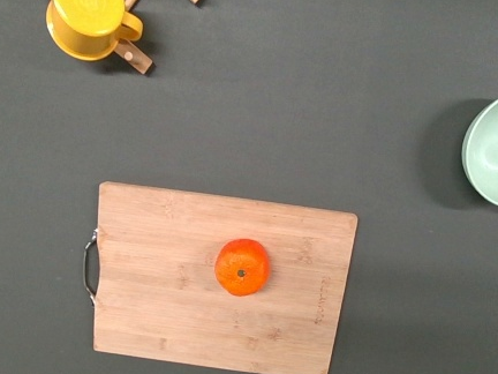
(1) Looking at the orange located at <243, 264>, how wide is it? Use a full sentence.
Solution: To grasp the orange located at <243, 264>, the gripper must open about 2.6 inches.
